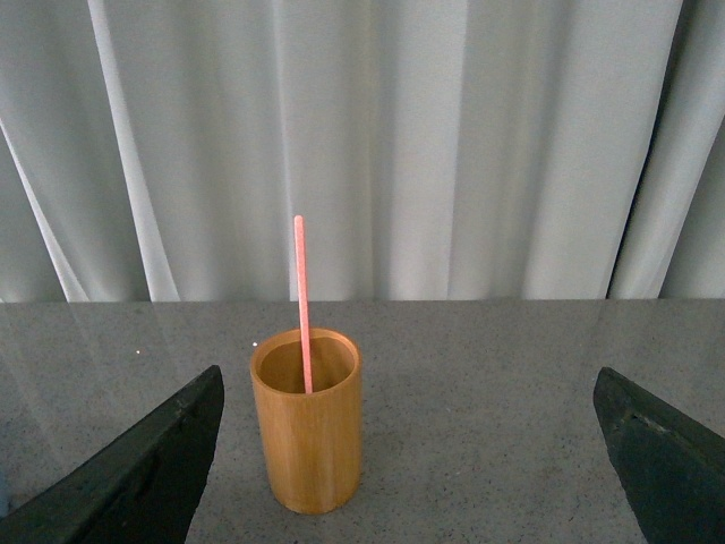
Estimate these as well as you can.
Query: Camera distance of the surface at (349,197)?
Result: 582 millimetres.
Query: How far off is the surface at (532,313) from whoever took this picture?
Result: 619 millimetres.
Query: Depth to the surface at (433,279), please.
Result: 634 millimetres.
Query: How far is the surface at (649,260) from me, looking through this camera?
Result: 620 millimetres.
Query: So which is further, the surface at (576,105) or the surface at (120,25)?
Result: The surface at (576,105).
